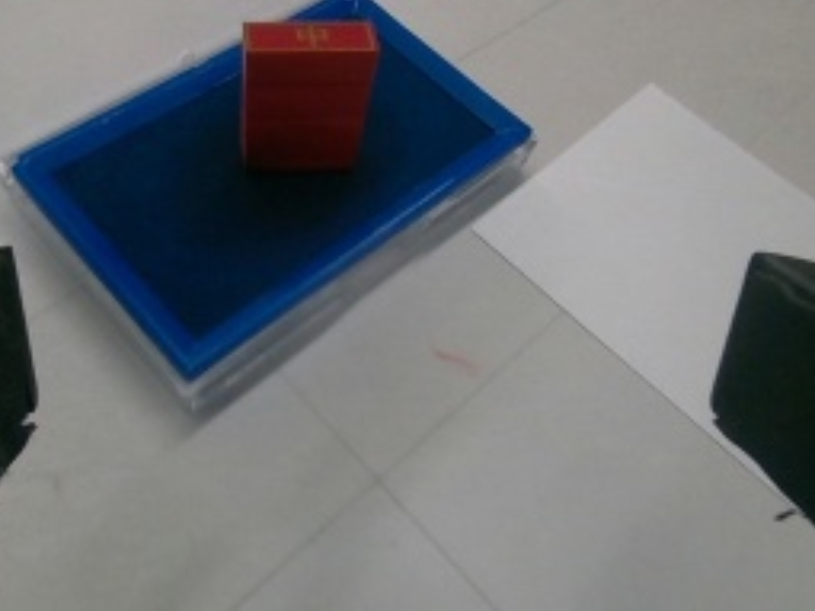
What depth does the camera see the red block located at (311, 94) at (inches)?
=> Approx. 7.1 in.
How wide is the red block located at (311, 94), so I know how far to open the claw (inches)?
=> Approx. 1.3 in.
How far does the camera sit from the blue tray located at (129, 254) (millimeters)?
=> Approx. 181 mm.
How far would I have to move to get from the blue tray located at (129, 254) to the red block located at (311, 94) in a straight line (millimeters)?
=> Approx. 63 mm.
